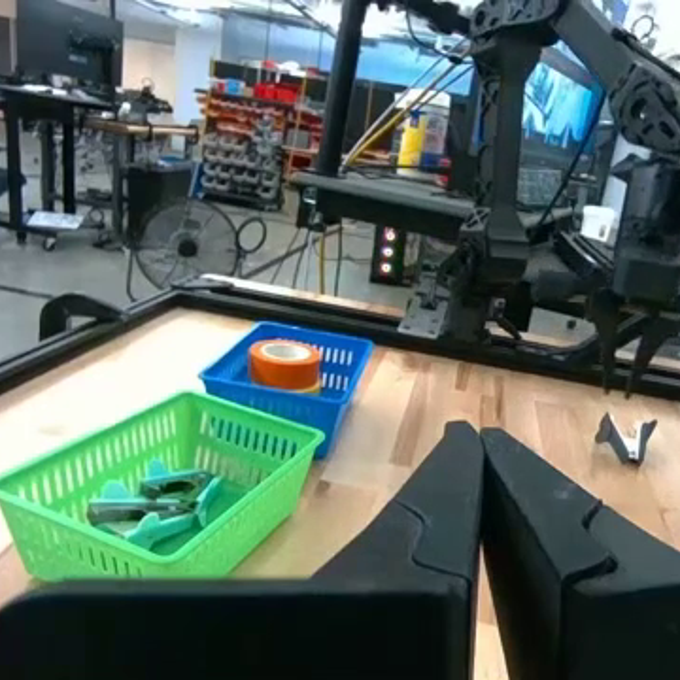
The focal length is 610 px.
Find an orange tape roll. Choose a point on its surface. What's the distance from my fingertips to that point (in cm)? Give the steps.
Where the fingertips would meet: at (479, 453), depth ~ 11.0 cm
Orange tape roll: at (286, 361), depth ~ 51.9 cm
Ahead = object depth - fingertip depth = 51.9 - 11.0 = 40.9 cm
Right of the fingertips ~ -12.6 cm
Down from the fingertips ~ -0.6 cm
Total distance = sqrt(ahead**2 + right**2 + down**2) = sqrt(40.9**2 + (-12.6)**2 + (-0.6)**2) = 42.8 cm
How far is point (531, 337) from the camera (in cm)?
84.0
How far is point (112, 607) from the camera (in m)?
0.04
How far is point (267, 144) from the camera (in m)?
3.99
